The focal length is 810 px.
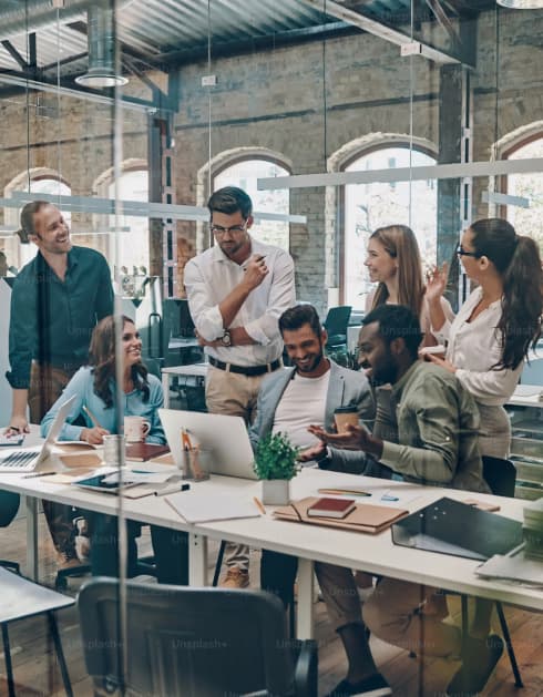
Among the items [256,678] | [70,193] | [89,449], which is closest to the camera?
[256,678]

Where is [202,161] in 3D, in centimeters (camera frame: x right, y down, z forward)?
(-22, -61, 262)

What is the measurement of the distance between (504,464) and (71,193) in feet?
4.88

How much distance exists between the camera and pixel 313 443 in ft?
8.99

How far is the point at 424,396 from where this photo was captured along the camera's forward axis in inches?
99.5

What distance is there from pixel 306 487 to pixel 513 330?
0.74 metres

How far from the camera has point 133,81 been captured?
2223 millimetres

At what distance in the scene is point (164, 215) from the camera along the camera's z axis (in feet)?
8.00

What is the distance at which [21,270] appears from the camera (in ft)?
5.41

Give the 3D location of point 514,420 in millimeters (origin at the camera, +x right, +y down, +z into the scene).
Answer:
(723, 214, 2406)

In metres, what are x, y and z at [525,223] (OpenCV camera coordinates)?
(0.71, -0.35, 2.27)

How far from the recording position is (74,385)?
171cm

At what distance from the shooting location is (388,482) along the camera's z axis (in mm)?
2330

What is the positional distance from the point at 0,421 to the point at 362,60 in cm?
157

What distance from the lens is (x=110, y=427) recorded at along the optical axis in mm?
2082

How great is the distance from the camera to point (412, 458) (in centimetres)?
243

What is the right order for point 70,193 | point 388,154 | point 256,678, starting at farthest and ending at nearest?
1. point 388,154
2. point 70,193
3. point 256,678

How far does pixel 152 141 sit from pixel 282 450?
3.05 ft

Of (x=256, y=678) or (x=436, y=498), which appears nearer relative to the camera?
(x=256, y=678)

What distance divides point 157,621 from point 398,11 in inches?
76.0

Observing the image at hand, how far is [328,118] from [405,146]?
0.27 meters

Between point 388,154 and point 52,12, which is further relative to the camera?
point 388,154

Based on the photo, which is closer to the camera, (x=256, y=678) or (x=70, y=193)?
(x=256, y=678)
